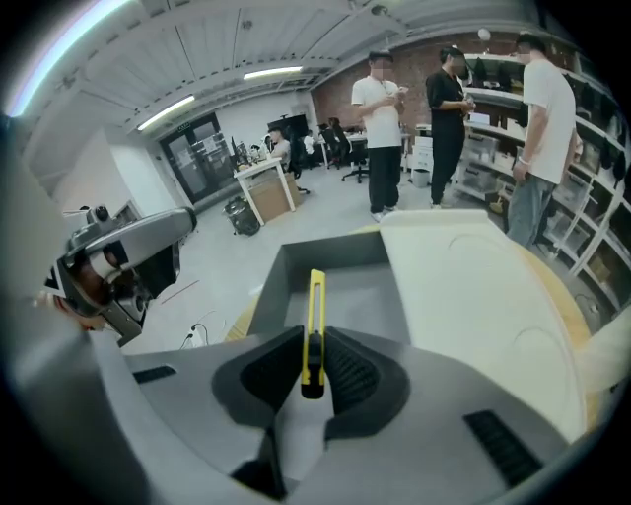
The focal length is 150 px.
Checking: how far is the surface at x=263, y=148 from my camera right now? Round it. approx. 2.6m
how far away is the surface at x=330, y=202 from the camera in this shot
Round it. approx. 2.1m
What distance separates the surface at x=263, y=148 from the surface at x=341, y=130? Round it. approx. 1.6m
